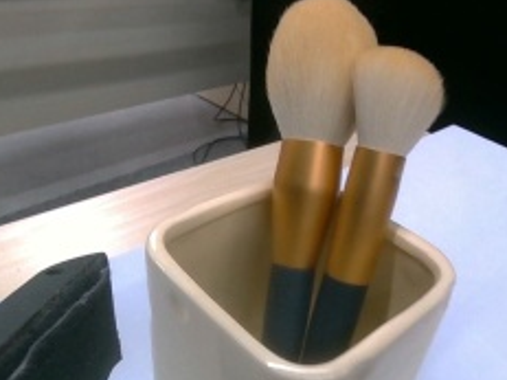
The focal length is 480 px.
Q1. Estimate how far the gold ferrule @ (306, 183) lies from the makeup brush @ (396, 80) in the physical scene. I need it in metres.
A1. ~0.04 m

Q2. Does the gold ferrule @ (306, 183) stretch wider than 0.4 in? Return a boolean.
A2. True

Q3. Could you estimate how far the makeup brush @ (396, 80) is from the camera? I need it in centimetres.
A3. ~15 cm

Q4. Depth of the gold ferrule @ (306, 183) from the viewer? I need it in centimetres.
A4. ~17 cm

